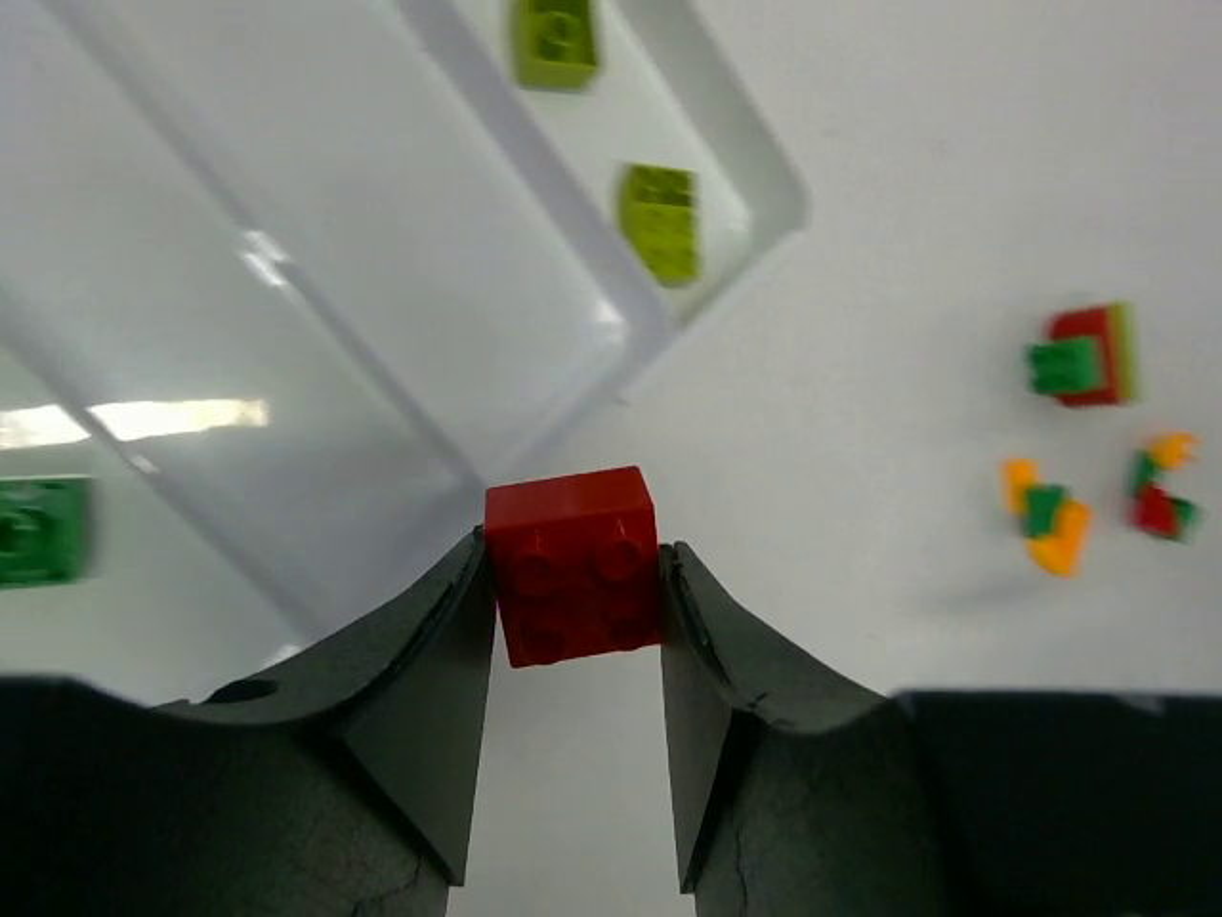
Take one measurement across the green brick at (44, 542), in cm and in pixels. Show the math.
Physical size ≈ 3.1 cm
Opposite edges: (44, 480), (44, 583)
Apparent size = 583 - 480 = 103 px
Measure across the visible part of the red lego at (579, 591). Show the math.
Physical size ≈ 3.6 cm
Opposite edges: (562, 479), (589, 656)
Apparent size = √((589 - 562)² + (656 - 479)²) = 179 px
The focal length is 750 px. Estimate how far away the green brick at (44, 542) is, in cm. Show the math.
Distance from the camera = focal length · physical size / apparent size = 750 · 3.1 / 103 = 22.6 cm
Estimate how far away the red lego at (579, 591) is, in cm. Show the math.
Distance from the camera = focal length · physical size / apparent size = 750 · 3.6 / 179 = 15.1 cm
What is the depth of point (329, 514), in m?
0.275
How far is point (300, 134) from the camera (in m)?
0.269
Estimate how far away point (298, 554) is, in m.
0.270
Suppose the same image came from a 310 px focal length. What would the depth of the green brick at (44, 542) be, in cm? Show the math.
Distance from the camera = focal length · physical size / apparent size = 310 · 3.1 / 103 = 9.3 cm
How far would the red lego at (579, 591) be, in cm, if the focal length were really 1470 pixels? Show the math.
Distance from the camera = focal length · physical size / apparent size = 1470 · 3.6 / 179 = 29.6 cm
